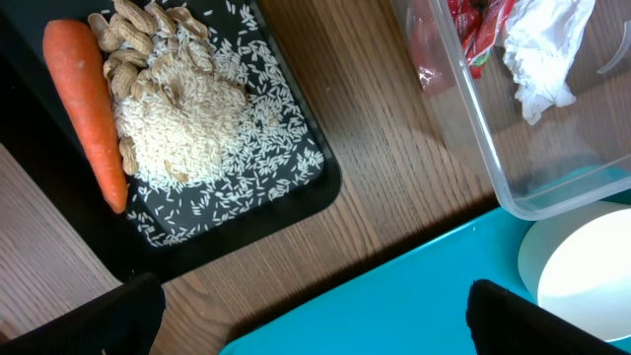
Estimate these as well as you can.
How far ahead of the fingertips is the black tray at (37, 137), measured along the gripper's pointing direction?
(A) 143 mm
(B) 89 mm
A
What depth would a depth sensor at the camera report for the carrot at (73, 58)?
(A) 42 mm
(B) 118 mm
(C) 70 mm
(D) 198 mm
D
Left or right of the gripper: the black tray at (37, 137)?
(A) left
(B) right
A
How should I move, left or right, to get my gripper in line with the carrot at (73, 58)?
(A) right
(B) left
B
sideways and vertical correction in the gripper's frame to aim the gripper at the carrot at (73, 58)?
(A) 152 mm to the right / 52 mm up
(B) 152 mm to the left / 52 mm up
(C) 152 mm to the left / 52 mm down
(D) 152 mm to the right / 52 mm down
B
